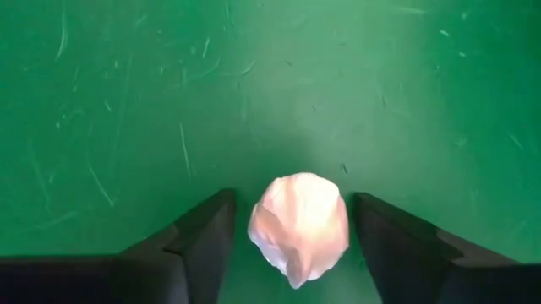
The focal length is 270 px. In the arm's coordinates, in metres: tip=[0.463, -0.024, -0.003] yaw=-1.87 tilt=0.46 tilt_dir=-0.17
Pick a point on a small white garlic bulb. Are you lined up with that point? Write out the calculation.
Small white garlic bulb: at (300, 227)
Going straight down, the gripper lands at: (297, 199)
Gap right in the image ≈ 0.000 m
Gap up in the image ≈ -0.006 m
Image right, in the arm's axes = (cos(yaw), sin(yaw)) = (cos(-1.87), sin(-1.87)) = (-0.295, -0.956)
Image up, in the arm's axes = (-sin(yaw), cos(yaw)) = (0.956, -0.295)
Move = gap right × image right + gap up × image up = 0.000 × (-0.295, -0.956) + (-0.006) × (0.956, -0.295) = (-0.006, 0.002) m
New position = tip + move = (0.463, -0.024) + (-0.006, 0.002) = (0.457, -0.022) m
Length of the move = √((-0.006)² + 0.002²) = 0.006 m
Lined up (within 0.02 m)? 0.006 < 0.02, so yes
